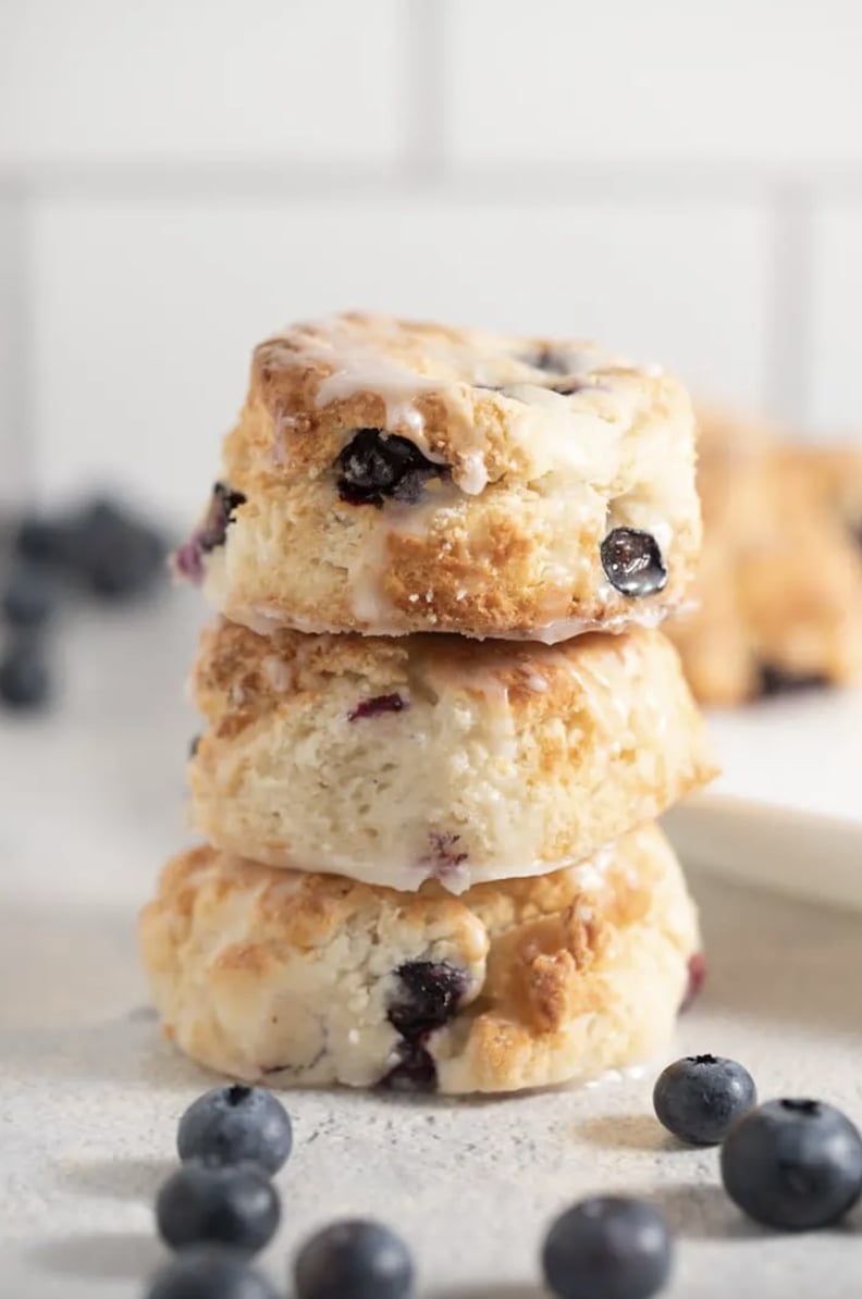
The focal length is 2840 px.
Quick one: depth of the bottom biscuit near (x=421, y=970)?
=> 13.9 inches
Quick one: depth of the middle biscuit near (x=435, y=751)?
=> 13.6 inches
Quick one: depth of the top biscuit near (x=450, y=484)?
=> 13.3 inches
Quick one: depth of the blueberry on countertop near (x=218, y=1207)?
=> 12.1 inches
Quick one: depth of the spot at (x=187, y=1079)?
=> 14.1 inches
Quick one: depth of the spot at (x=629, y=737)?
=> 14.0 inches
